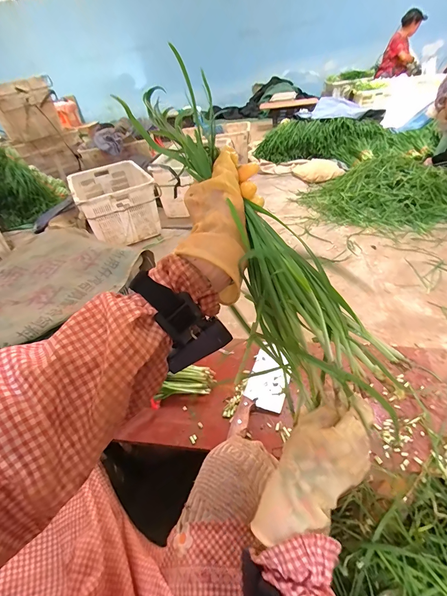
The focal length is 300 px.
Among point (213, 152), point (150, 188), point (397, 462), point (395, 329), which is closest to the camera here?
point (213, 152)

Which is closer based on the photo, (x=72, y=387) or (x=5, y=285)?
(x=72, y=387)

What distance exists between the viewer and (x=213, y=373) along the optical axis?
0.676m

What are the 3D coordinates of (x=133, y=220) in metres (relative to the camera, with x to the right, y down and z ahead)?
(-0.592, -0.514, 2.008)

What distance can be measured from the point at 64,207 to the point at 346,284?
220.1 cm

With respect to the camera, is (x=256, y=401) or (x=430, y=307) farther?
(x=430, y=307)

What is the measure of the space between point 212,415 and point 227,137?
7.834ft

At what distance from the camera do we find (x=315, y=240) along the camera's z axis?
181.6 centimetres

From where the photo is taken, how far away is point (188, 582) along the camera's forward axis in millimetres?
343

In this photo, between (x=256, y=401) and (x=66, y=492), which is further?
(x=256, y=401)

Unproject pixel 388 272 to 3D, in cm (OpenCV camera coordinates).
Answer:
(83.9, -13.1, 154.4)

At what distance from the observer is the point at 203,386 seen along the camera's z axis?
648 mm

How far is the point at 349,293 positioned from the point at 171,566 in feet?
4.372

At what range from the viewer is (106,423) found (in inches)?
8.58

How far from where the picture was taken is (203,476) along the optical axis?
1.416ft

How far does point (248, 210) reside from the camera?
293 mm

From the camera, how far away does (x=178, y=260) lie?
257 millimetres

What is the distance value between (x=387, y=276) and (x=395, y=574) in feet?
4.122

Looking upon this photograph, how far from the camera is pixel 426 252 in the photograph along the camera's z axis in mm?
1599

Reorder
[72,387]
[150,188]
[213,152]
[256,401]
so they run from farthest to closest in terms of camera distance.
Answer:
[150,188] > [256,401] > [213,152] > [72,387]

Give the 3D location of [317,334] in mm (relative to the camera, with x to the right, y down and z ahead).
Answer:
(88, 34, 284)

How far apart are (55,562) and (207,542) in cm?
21.3

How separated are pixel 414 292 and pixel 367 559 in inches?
44.35
